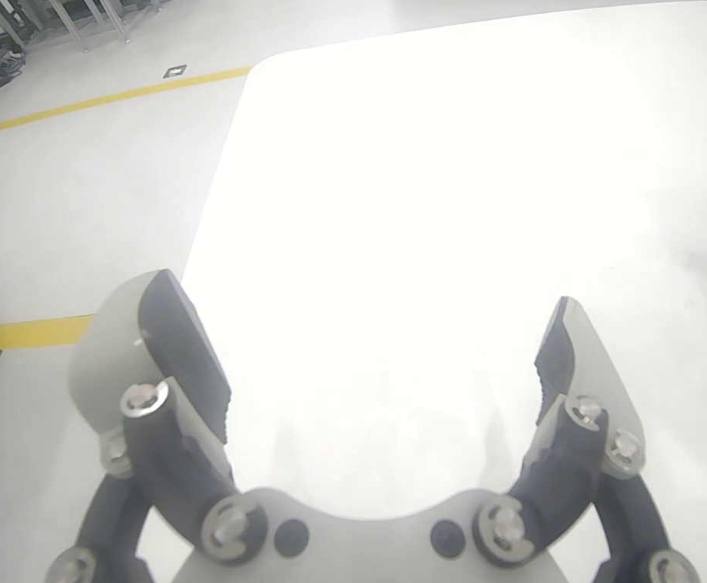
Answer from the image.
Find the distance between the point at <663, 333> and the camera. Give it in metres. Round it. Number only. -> 0.20
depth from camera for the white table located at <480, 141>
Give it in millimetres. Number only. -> 318
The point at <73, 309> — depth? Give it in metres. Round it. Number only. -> 1.28
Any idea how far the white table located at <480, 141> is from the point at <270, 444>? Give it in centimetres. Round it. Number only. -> 29
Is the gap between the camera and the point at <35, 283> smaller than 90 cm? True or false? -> false
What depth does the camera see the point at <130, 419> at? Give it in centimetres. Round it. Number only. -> 7
